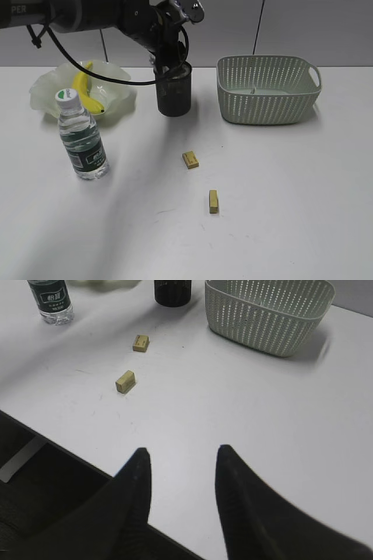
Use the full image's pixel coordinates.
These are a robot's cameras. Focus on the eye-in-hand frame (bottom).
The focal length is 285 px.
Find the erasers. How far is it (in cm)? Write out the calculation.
Location: (125, 381)
Opposite edges: (117, 390), (134, 375)
Span in the image = √((134 - 117)² + (390 - 375)²) = 23 px
Physical span ≈ 3.6 cm
Depth = focal length × physical span / span in the image = 285 × 3.6 / 23 = 44.6 cm
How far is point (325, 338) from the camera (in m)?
0.547
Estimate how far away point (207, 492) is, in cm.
35.0
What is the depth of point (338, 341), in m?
0.542
